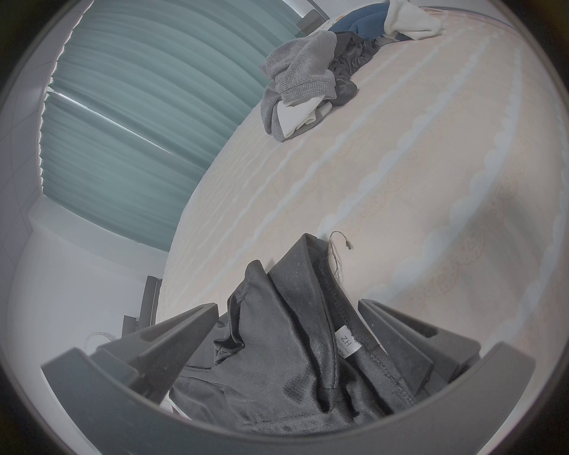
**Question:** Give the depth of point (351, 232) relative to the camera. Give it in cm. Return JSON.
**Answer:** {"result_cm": 12.5}

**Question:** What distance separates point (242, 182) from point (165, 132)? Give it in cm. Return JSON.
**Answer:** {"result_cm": 142.6}

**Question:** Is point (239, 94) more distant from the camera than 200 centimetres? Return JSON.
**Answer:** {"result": false}

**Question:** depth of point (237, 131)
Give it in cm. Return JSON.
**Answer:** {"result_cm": 86.5}

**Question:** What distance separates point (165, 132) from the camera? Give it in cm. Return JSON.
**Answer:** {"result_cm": 104.4}

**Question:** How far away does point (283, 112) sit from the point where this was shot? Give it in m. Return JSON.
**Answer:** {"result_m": 0.240}

